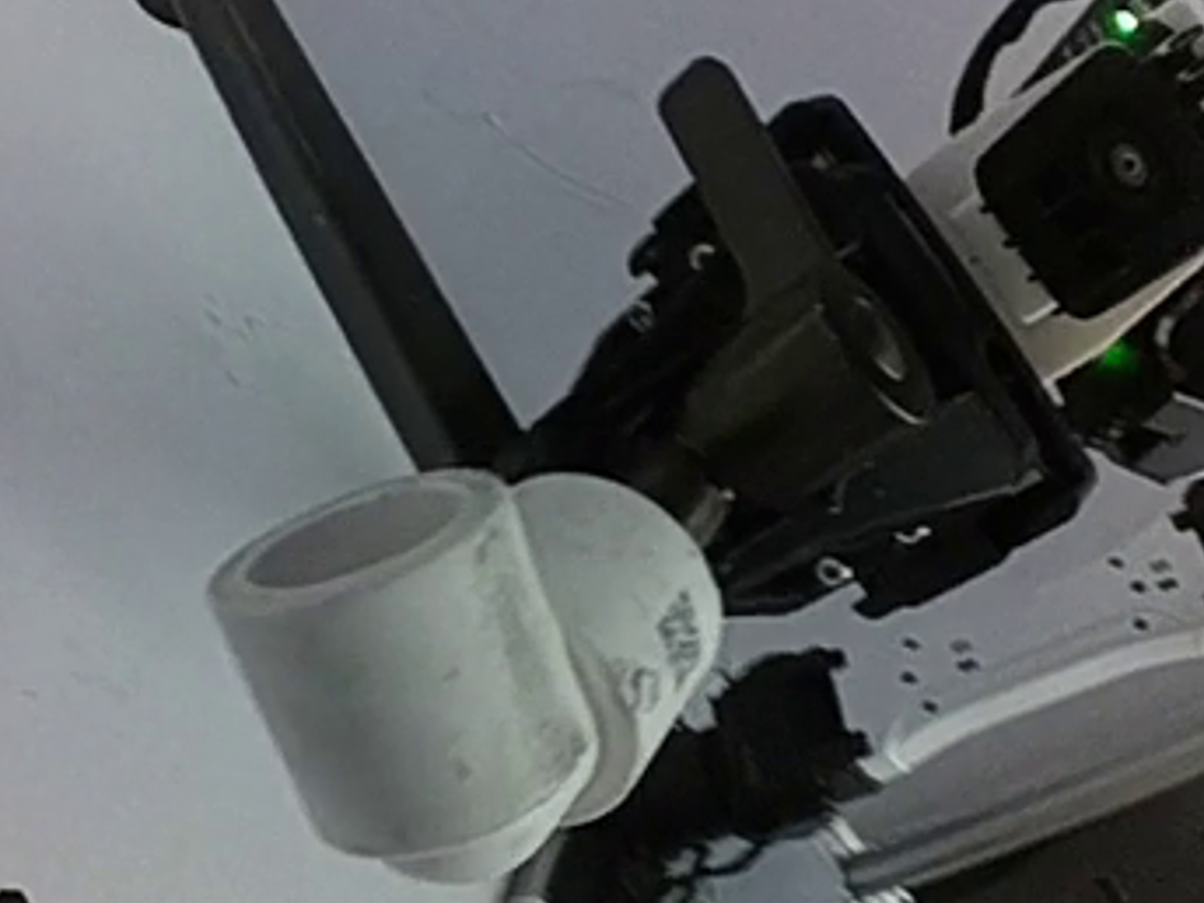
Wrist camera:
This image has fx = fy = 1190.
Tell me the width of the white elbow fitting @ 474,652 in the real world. 4.2 cm
